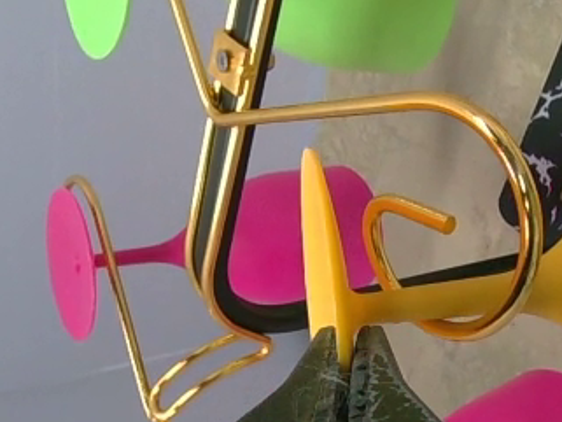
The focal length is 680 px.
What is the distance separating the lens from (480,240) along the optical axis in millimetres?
513

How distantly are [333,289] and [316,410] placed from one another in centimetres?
4.7

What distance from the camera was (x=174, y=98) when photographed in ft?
2.054

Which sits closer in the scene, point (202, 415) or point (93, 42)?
point (93, 42)

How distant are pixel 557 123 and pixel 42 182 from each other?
0.416m

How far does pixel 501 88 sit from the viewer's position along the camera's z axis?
1.563 feet

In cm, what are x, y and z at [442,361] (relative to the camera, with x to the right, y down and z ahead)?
(13.8, 12.9, 56.9)

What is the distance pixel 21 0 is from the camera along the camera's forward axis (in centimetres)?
53.7

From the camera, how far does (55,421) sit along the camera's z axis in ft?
2.096

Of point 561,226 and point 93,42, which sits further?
point 561,226

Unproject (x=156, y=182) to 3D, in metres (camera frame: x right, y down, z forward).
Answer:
(-0.112, -0.025, 0.654)

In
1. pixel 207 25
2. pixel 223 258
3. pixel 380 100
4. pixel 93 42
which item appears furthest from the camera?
pixel 207 25

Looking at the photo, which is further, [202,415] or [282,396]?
[202,415]

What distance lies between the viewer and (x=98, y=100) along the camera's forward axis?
596 mm

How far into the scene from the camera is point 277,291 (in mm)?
387

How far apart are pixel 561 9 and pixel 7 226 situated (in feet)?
1.531

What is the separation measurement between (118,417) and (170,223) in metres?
0.185

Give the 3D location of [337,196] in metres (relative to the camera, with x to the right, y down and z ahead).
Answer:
(0.033, -0.008, 0.402)

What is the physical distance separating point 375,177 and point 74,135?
0.258 metres

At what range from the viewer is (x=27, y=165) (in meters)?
0.590

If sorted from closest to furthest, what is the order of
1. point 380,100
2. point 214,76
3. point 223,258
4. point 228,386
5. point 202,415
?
point 380,100, point 214,76, point 223,258, point 202,415, point 228,386

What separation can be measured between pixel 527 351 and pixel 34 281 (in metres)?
0.426

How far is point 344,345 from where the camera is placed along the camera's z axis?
0.128 meters
